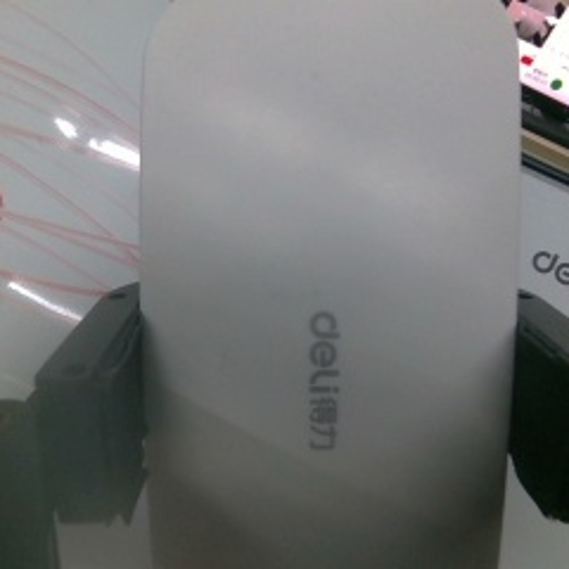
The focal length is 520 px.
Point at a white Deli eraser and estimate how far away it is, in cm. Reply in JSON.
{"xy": [325, 285], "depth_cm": 8.0}
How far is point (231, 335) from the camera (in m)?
0.082
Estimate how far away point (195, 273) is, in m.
0.082
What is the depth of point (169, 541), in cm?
8.8
